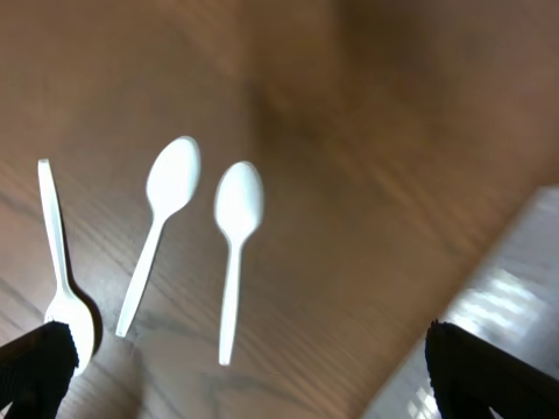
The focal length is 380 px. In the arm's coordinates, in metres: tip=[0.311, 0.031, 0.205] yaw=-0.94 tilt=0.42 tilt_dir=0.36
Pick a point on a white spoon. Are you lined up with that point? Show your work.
White spoon: at (69, 312)
Spot straight below the gripper: (213, 238)
Gap right in the image: about -0.115 m
Gap up in the image: about -0.059 m
Image right, in the arm's axes = (cos(yaw), sin(yaw)) = (cos(-0.94), sin(-0.94)) = (0.590, -0.808)
Image up, in the arm's axes = (-sin(yaw), cos(yaw)) = (0.808, 0.590)
Move = gap right * image right + gap up * image up = -0.115 * (0.590, -0.808) + (-0.059) * (0.808, 0.590) = (-0.116, 0.058) m
New position = tip + move = (0.311, 0.031) + (-0.116, 0.058) = (0.195, 0.089) m
Distance to move = sqrt((-0.116)^2 + 0.058^2) = 0.130 m
Lined up (within 0.02 m)? 0.130 >= 0.02, so no
